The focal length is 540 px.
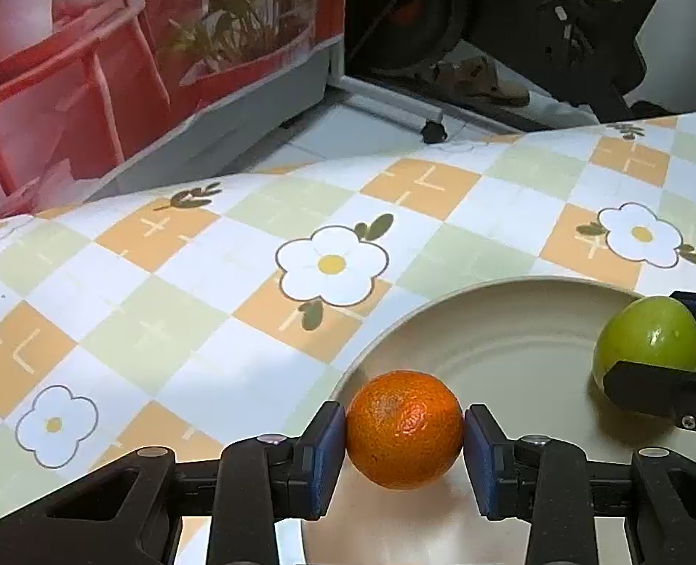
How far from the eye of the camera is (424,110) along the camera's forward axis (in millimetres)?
1167

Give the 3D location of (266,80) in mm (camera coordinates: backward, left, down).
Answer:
(-1004, 164, -392)

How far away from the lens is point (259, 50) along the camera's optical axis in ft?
3.126

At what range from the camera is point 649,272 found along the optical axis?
266 mm

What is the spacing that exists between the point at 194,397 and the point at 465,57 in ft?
3.865

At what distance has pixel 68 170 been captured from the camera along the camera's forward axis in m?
0.730

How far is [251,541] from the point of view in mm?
71

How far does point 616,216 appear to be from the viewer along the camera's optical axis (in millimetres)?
297

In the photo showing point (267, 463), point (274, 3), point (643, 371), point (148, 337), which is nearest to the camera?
point (267, 463)

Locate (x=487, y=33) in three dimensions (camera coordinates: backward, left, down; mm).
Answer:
(-1067, -293, -542)

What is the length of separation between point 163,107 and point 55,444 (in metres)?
0.746

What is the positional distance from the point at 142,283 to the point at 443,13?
103.5 cm

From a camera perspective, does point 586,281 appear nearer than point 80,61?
Yes

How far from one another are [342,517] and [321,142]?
1082mm

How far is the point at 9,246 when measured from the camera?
294 mm

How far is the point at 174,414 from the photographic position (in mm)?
219

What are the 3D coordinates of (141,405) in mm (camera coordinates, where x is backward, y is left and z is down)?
(-222, 91, 53)

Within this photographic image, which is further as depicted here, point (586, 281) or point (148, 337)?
point (148, 337)

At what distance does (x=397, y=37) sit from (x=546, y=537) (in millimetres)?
1257

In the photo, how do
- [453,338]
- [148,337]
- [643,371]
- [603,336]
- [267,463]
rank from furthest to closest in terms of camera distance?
[148,337] → [453,338] → [603,336] → [643,371] → [267,463]

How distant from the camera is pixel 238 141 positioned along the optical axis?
104.6 centimetres

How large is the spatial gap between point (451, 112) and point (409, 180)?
0.977 m

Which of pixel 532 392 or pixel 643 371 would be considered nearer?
pixel 643 371
